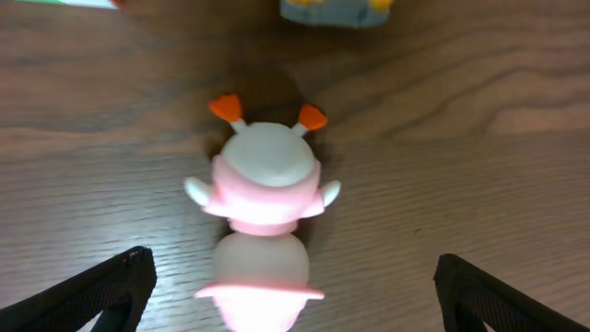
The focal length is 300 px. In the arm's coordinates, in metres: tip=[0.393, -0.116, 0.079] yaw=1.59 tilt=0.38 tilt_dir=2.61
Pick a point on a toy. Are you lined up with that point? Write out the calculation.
Toy: pixel (263, 193)
Going straight down, the gripper lands at: (271, 226)
Gap right in the image ≈ -0.005 m
Gap up in the image ≈ 0.017 m
Image right, in the arm's axes = (cos(yaw), sin(yaw)) = (cos(1.59), sin(1.59)) = (-0.019, 1.000)
Image up, in the arm's axes = (-sin(yaw), cos(yaw)) = (-1.000, -0.019)
Move = gap right × image right + gap up × image up = -0.005 × (-0.019, 1.000) + 0.017 × (-1.000, -0.019) = (-0.017, -0.005) m
New position = tip + move = (0.393, -0.116) + (-0.017, -0.005) = (0.376, -0.121) m
Length of the move = √((-0.017)² + (-0.005)²) = 0.018 m
Lined up (within 0.02 m)? 0.018 < 0.02, so yes
